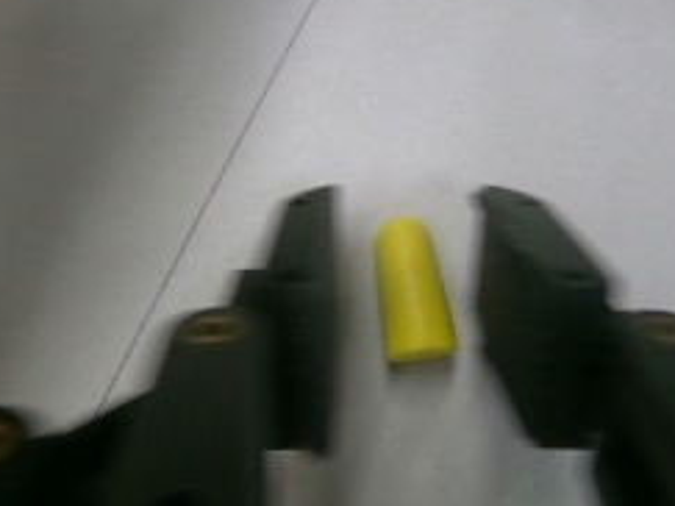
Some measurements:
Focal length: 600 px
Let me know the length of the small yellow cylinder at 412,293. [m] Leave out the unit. 0.025
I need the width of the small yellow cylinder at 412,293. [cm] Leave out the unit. 1.0
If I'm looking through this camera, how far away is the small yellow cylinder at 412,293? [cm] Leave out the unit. 9.7
